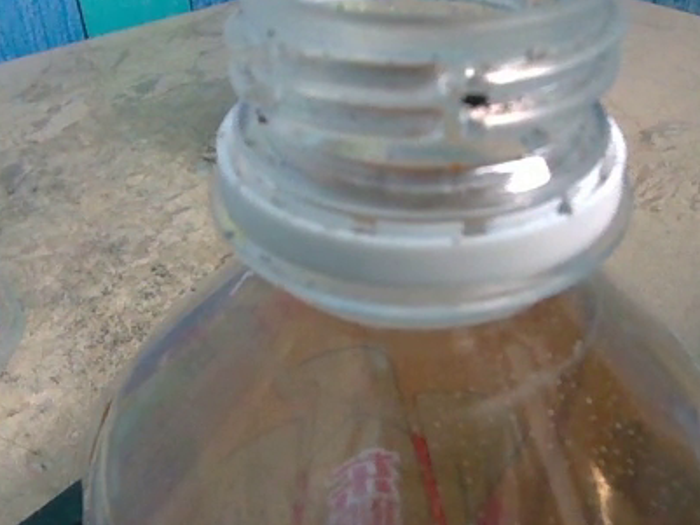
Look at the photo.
Q: Depth of the spot at (648, 47) from the viewer? Reply in plain English.
A: From the look of it, the spot at (648, 47) is 0.510 m from the camera.
Q: What's farther from the viewpoint: the spot at (154, 23) or the spot at (196, 234)? Reply in plain English.
A: Looking at the spot at (154, 23) and the spot at (196, 234), the one further back is the spot at (154, 23).
Q: How much distance lies between the spot at (72, 360) and the spot at (648, 47), point to point? Reply in plain English.
A: Straight-line distance, the spot at (72, 360) to the spot at (648, 47): 0.465 m.
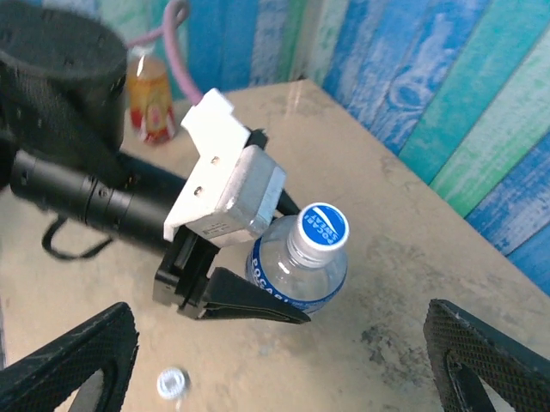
Q: Depth of the spot at (495, 260) from the viewer? Reply in plain English.
A: From the look of it, the spot at (495, 260) is 0.570 m from the camera.
Q: What's farther from the viewpoint: the spot at (263, 104) or the spot at (315, 209)? Reply in plain English.
A: Looking at the spot at (263, 104) and the spot at (315, 209), the one further back is the spot at (263, 104).
Q: How much distance lies between the spot at (315, 209) and the spot at (270, 94), point to point? Reply in plain English.
A: Straight-line distance, the spot at (315, 209) to the spot at (270, 94): 0.670 m.
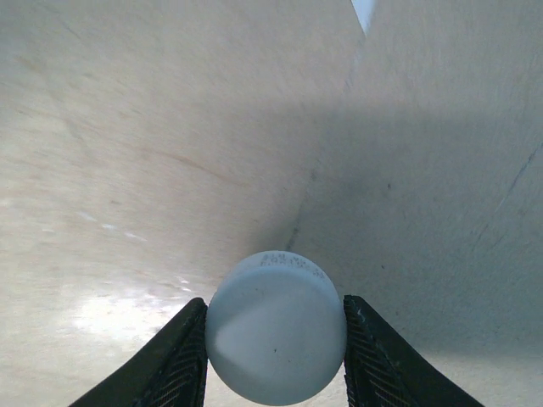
Q: Depth of the spot at (64, 203) from the viewer? Reply in plain English.
A: From the look of it, the spot at (64, 203) is 0.121 m from the camera.
Q: How much distance lies between the spot at (301, 178) and the spot at (131, 147), point to point? Reply in plain English.
A: Straight-line distance, the spot at (301, 178) to the spot at (131, 147): 0.061 m.
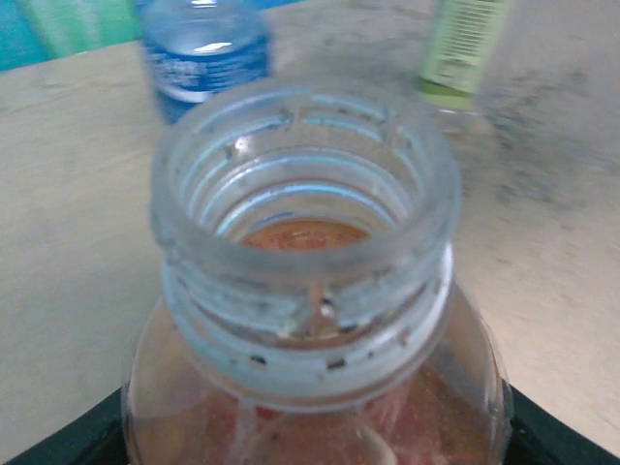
Q: Depth of the spot at (552, 108) from the viewer? Reply in plain English.
A: From the look of it, the spot at (552, 108) is 0.347 m from the camera.
Q: How much distance lies between the spot at (538, 325) and the spot at (552, 108), point to point? Reply in plain English.
A: Straight-line distance, the spot at (538, 325) to the spot at (552, 108): 0.230 m.
